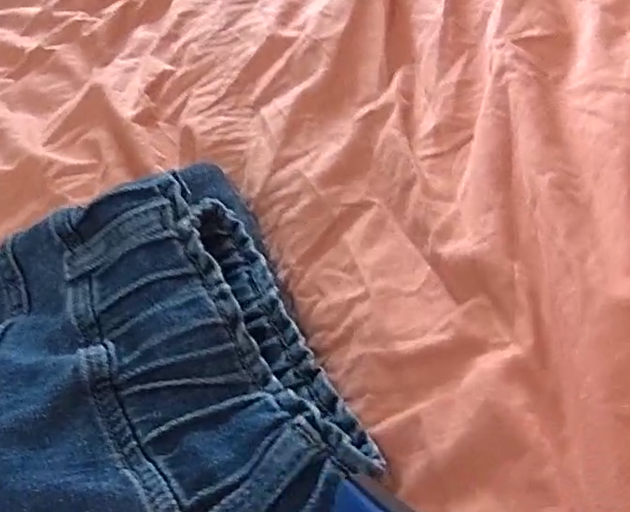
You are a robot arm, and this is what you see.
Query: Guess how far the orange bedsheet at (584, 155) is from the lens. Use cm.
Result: 26.6cm
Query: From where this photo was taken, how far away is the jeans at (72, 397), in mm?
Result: 235mm
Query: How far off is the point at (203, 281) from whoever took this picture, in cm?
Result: 26.1cm
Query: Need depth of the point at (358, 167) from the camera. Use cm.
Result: 32.0cm
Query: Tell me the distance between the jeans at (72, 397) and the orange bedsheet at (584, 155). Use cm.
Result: 22.0cm
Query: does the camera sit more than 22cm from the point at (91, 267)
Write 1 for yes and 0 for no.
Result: 1
